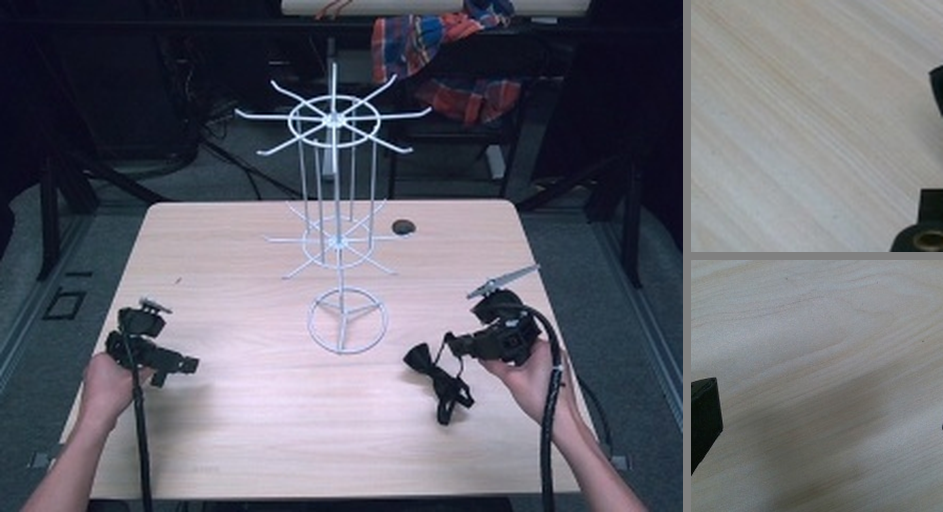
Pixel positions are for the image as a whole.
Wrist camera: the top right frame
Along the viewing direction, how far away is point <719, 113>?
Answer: 27.5 cm
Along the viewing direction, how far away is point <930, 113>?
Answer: 22.4 cm
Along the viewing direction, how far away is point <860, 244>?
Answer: 22.1 cm
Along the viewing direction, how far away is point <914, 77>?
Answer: 23.2 cm
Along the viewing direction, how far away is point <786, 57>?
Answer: 26.7 cm
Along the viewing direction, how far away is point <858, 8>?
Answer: 25.6 cm
